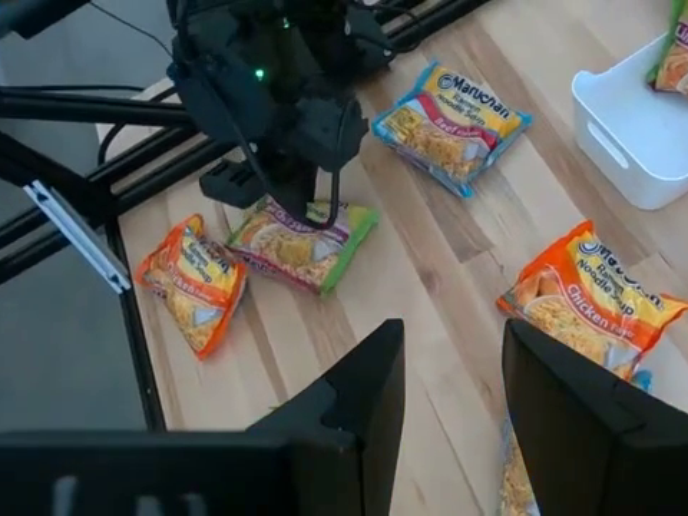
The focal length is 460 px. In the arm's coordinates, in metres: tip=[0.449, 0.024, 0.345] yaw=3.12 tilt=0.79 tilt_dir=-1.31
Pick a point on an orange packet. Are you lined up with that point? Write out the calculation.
Orange packet: pixel (599, 300)
Where the gripper would land, going straight down: (530, 423)
Offset right in the image ≈ 0.069 m
Offset up in the image ≈ 0.097 m
Image right, in the arm's axes = (cos(yaw), sin(yaw)) = (cos(3.12), sin(3.12)) = (-1.000, 0.022)
Image up, in the arm's axes = (-sin(yaw), cos(yaw)) = (-0.022, -1.000)
Move = offset right · image right + offset up · image up = 0.069 · (-1.000, 0.022) + 0.097 · (-0.022, -1.000) = (-0.071, -0.095) m
Target = tip + move = (0.449, 0.024) + (-0.071, -0.095) = (0.378, -0.071) m
Length of the move = √((-0.071)² + (-0.095)²) = 0.119 m
Lined up (within 0.02 m)? 0.119 ≥ 0.02, so no
